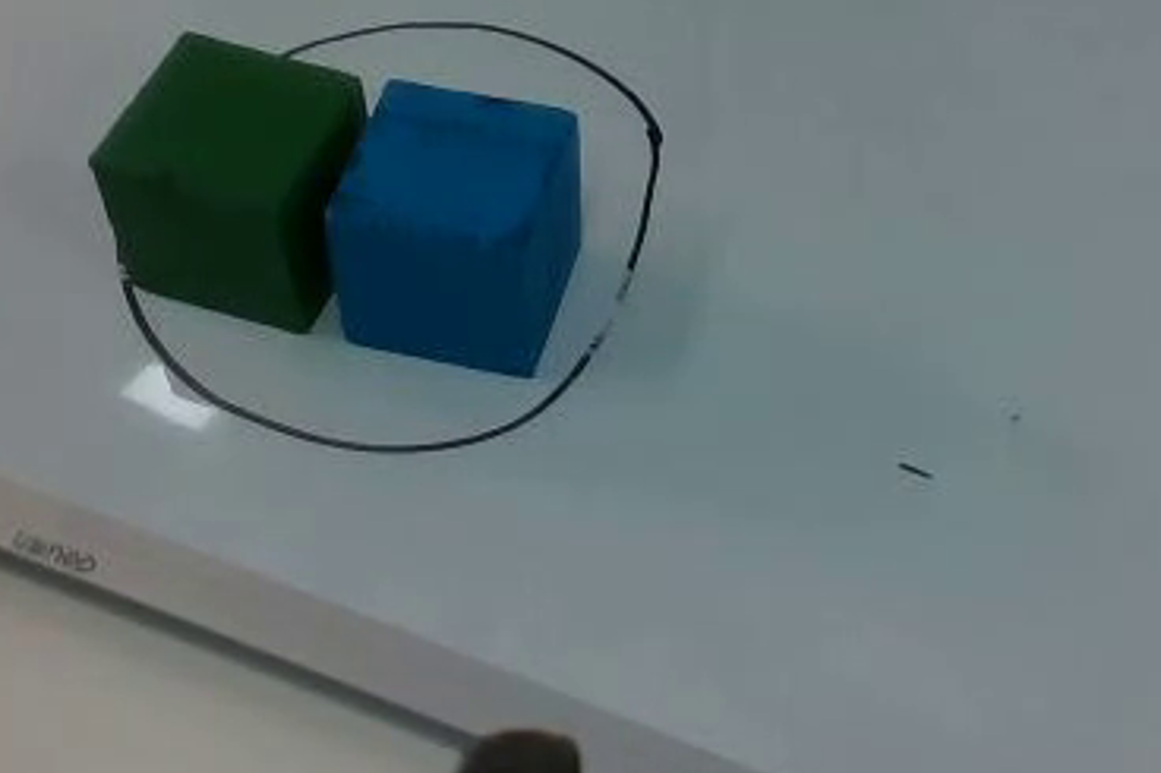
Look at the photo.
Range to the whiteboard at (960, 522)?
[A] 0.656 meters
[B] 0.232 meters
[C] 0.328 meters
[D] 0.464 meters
D
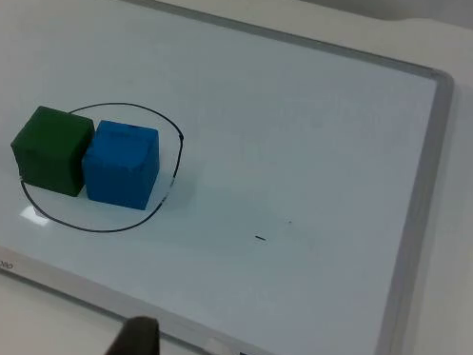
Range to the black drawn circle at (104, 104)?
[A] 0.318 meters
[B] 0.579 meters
B
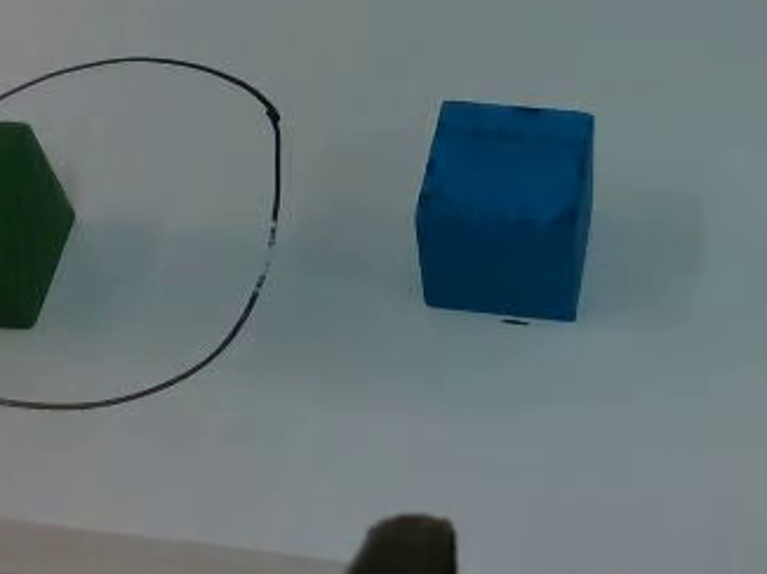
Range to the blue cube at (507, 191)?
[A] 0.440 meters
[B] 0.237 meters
A
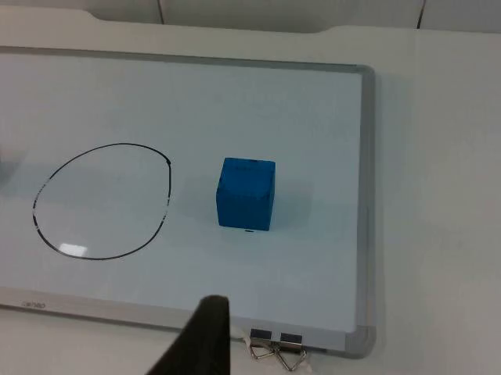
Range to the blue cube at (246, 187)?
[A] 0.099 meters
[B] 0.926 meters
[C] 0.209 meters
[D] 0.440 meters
D
